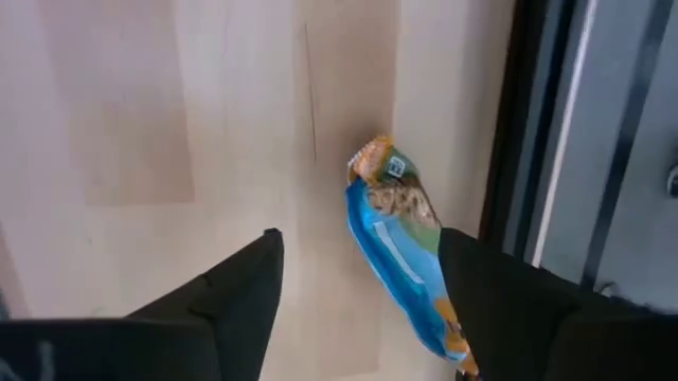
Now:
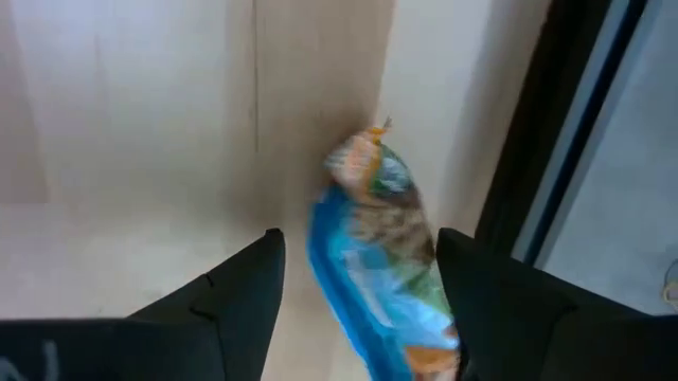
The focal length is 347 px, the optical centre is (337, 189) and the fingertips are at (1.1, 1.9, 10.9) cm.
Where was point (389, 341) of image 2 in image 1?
[423, 296]
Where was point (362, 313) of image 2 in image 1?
[399, 274]
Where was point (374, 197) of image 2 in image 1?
[383, 182]
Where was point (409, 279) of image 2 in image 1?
[423, 241]
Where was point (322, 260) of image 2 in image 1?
[363, 228]
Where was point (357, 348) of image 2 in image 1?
[400, 303]
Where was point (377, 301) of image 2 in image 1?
[406, 262]
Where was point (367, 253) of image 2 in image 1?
[390, 223]
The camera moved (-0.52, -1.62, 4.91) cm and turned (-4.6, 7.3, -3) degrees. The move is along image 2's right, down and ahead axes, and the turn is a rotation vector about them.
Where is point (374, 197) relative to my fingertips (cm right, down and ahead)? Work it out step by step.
Match in image 1: (383, 182)
Lens distortion: small
Corrected for the turn = (383, 182) rotated by (4.6, -7.3, 3) degrees = (340, 155)
Parallax in y = 155 - 197 = -42 px
Pixels from centre = 155 - 189 = -34 px
Depth = (focal length * move down - pixels from centre * move ahead) / parallax = (347 * (-1.62) - (-34) * 4.91) / (-42) = (-562.14 - (-166.94)) / (-42) = -395.2 / (-42) = 9.4 cm
Right of the camera = (x - centre x) * depth / focal length = (374 - 337) * 9.4 / 347 = 1.0 cm
Down from the camera = (y - centre y) * depth / focal length = (197 - 189) * 9.4 / 347 = 0.2 cm
Offset = (right, down, depth) - fingertips = (1.0, 0.2, 9.4) - (1.1, 1.9, 10.9) = (-0.1, -1.7, -1.5) cm
Between the fingers? no
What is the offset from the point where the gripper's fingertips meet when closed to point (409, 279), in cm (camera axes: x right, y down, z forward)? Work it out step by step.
Match in image 1: (423, 241)
Lens distortion: small
Corrected for the turn = (423, 241) rotated by (4.6, -7.3, 3) degrees = (375, 215)
Parallax in y = 215 - 279 = -64 px
Pixels from centre = 215 - 189 = 26 px
Depth = (focal length * move down - pixels from centre * move ahead) / parallax = (347 * (-1.62) - 26 * 4.91) / (-64) = (-562.14 - 127.66) / (-64) = -689.8 / (-64) = 10.8 cm
Right of the camera = (x - centre x) * depth / focal length = (409 - 337) * 10.8 / 347 = 2.2 cm
Down from the camera = (y - centre y) * depth / focal length = (279 - 189) * 10.8 / 347 = 2.8 cm
Offset = (right, down, depth) - fingertips = (2.2, 2.8, 10.8) - (1.1, 1.9, 10.9) = (1.1, 0.9, -0.1) cm
Between the fingers? yes
